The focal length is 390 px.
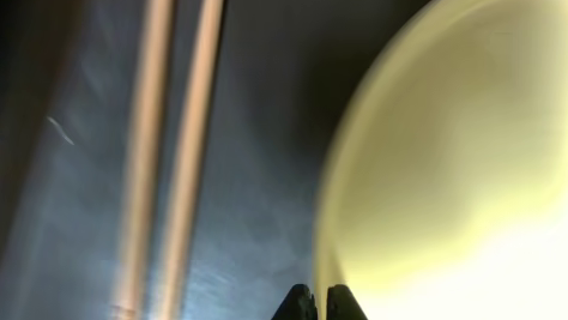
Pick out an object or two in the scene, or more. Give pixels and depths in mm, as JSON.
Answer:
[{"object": "yellow plate", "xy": [502, 169], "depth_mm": 154}]

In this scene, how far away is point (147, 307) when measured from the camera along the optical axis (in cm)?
16.0

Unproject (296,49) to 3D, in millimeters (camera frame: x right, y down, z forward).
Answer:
(5, -42, 148)

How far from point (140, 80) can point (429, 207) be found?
0.397 ft

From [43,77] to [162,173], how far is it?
2.04 inches

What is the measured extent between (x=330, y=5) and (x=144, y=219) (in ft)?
0.355

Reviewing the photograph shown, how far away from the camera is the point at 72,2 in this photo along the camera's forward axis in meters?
0.142

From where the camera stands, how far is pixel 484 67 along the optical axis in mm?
149

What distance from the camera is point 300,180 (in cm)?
15.5

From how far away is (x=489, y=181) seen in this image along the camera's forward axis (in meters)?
0.154

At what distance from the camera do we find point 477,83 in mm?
150

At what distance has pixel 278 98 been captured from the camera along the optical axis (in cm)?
15.1

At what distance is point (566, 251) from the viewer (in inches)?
6.20

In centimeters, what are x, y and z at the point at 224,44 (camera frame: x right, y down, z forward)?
(-2.2, -4.3, 14.8)

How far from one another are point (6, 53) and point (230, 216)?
0.093 metres
